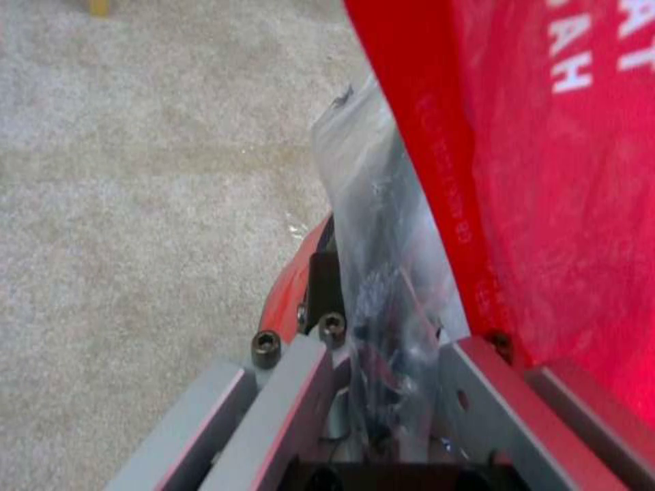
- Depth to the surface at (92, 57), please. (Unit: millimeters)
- About 522 mm.
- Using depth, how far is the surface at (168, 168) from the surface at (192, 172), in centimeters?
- About 3.3 cm.
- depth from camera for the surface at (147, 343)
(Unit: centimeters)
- About 37.4 cm.
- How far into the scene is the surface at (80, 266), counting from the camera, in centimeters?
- About 38.7 cm.
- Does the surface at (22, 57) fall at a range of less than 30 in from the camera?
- Yes.
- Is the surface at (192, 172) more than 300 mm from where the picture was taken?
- Yes.
